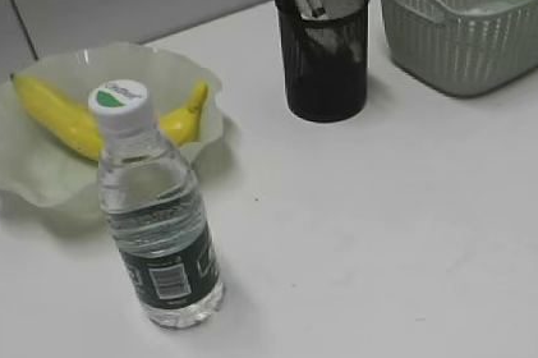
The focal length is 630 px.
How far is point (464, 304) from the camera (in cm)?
44.0
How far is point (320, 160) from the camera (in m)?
0.552
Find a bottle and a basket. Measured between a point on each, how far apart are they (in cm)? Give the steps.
Bottle: at (151, 202), depth ≈ 35.1 cm
Basket: at (467, 40), depth ≈ 54.7 cm
Offset in the image plane ≈ 27.3 cm
Depth offset = 54.7 − 35.1 = 19.6 cm
Total distance = √(offset in the image plane² + depth offset²) = √(27.3² + 19.6²) = 33.6 cm
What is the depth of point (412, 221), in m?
0.497
